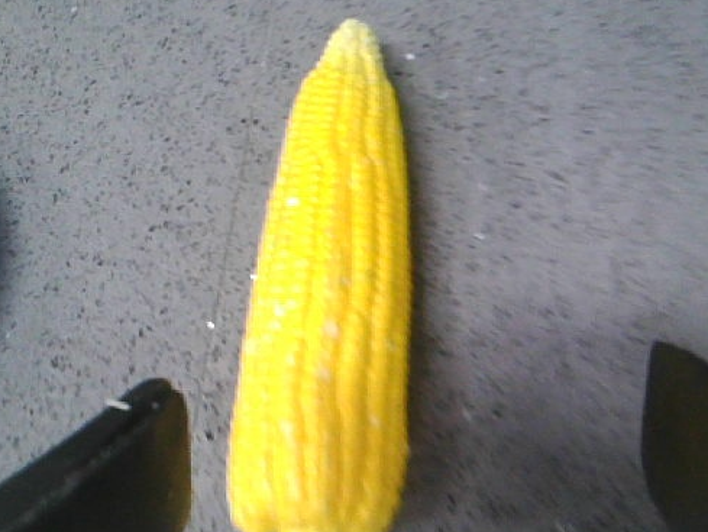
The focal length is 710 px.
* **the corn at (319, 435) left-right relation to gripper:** Left
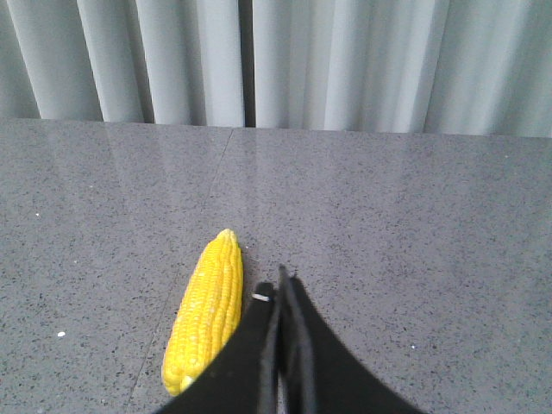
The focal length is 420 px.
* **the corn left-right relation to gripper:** Left
